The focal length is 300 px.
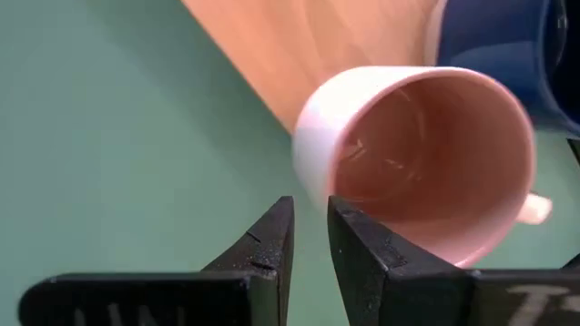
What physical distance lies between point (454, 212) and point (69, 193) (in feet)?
0.952

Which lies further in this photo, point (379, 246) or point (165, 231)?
point (165, 231)

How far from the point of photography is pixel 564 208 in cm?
31.6

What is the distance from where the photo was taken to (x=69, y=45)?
0.220 meters

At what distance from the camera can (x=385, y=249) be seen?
68 millimetres

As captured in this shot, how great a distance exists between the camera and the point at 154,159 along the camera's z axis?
0.249m

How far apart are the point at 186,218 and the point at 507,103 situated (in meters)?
0.245

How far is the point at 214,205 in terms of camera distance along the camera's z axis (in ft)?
0.873

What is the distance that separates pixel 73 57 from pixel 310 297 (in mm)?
297

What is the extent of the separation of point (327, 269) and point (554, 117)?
22.2 cm

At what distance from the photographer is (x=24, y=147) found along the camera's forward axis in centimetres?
23.3

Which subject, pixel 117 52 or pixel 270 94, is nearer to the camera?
pixel 270 94

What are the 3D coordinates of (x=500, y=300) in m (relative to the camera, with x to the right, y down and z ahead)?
(0.025, 0.016, 0.035)

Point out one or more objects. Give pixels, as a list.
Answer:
- handle (536, 208)

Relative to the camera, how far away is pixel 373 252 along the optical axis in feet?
0.220

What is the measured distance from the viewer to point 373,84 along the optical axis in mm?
134

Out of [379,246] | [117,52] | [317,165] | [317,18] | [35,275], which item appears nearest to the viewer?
[379,246]

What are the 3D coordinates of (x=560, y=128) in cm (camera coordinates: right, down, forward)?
(13.5, -1.7, 14.7)
